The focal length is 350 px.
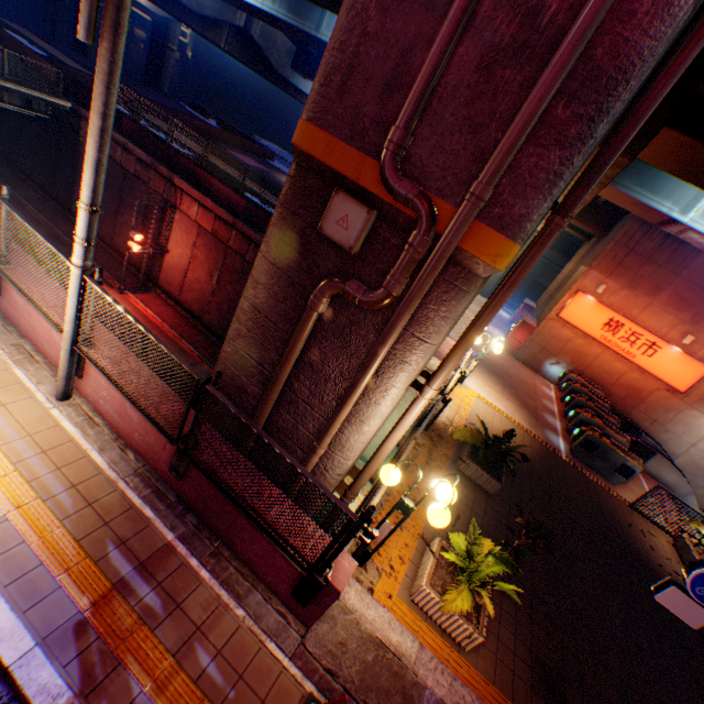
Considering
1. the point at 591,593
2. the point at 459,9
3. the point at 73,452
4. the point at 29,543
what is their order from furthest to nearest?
the point at 591,593, the point at 73,452, the point at 29,543, the point at 459,9

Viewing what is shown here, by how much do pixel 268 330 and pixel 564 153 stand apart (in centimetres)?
434

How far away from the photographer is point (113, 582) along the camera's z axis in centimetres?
403

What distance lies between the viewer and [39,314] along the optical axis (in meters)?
5.67

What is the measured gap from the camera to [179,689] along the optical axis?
359 cm

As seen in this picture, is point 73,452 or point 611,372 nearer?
point 73,452

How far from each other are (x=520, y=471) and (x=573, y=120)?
363 inches

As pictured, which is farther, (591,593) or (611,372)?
(611,372)

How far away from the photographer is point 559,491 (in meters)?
10.2

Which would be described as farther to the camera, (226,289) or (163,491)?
(226,289)

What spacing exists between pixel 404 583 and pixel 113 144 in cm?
2413

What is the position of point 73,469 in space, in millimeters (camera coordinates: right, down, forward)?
(-3785, 1590, 4777)

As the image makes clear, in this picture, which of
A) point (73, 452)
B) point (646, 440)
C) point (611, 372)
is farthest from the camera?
point (611, 372)

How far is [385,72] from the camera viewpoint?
12.9 ft

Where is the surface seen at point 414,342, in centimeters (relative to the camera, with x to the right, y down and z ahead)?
(81, -12, 461)

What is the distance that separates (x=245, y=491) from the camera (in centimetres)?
458

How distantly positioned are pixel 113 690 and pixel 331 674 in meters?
2.33

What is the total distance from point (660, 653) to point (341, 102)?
11.2 meters

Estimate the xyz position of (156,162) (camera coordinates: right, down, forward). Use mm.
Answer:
(-9785, -9509, 17641)

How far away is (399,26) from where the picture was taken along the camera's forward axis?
3.77 m

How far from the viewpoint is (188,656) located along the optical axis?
12.6 ft

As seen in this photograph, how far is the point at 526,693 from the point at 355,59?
8676 mm

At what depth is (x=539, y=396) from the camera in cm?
1661
